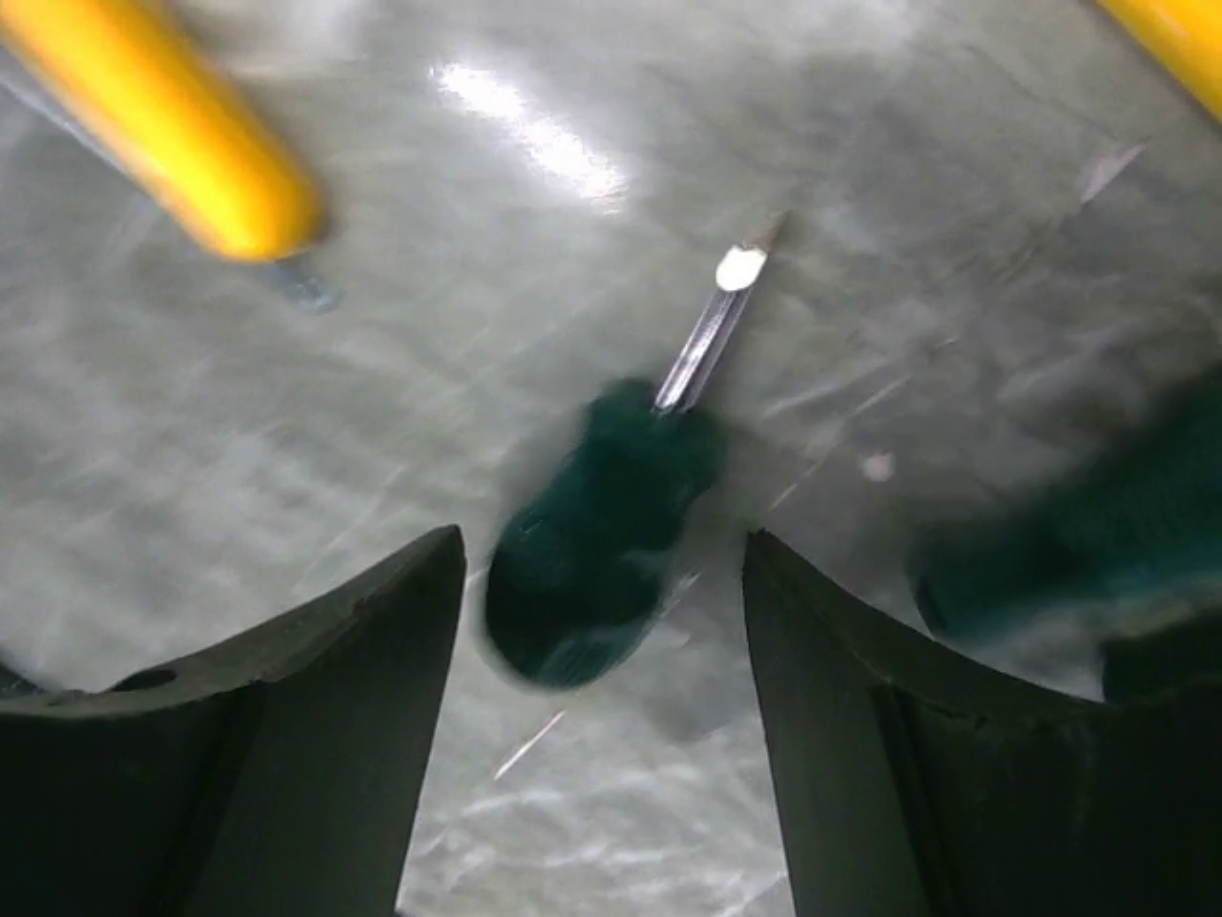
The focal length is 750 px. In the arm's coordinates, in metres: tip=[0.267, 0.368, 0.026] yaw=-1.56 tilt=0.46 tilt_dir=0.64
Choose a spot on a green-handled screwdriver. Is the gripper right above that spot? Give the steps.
Green-handled screwdriver: at (583, 554)
Where the gripper would land: (599, 547)
Offset right in the picture ~ 0.002 m
Offset up in the picture ~ 0.010 m
Picture right, in the arm's axes = (cos(yaw), sin(yaw)) = (cos(-1.56), sin(-1.56)) = (0.011, -1.000)
Picture up, in the arm's axes = (-sin(yaw), cos(yaw)) = (1.000, 0.011)
Move = offset right * picture right + offset up * picture up = 0.002 * (0.011, -1.000) + 0.010 * (1.000, 0.011) = (0.010, -0.002) m
Target = tip + move = (0.267, 0.368) + (0.010, -0.002) = (0.277, 0.366) m
Distance to move = sqrt(0.010**2 + (-0.002)**2) = 0.010 m
Lined up (within 0.02 m)? 0.010 < 0.02, so yes
